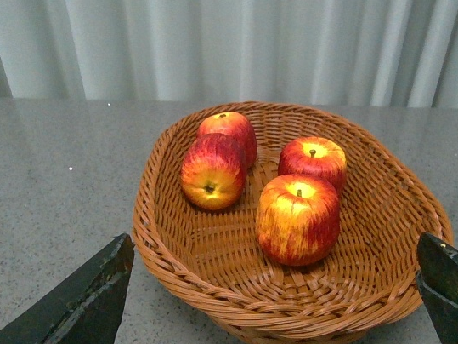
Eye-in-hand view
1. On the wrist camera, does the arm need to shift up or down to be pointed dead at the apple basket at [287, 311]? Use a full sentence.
Aiming the end effector at the apple basket requires, in the camera image, a move down.
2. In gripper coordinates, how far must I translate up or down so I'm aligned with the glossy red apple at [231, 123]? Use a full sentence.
For the arm to point straight at the glossy red apple at [231, 123], its up/down shift in the gripper frame is 7.5 cm down.
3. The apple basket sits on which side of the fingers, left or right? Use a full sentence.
The side of the gripper that the apple basket is on is the right.
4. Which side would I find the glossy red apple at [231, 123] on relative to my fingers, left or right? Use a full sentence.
Relative to my fingers, the glossy red apple at [231, 123] is on my left.
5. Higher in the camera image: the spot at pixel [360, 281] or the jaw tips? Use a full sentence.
The jaw tips are higher in the camera image.
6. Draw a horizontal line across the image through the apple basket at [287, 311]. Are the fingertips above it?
Yes.
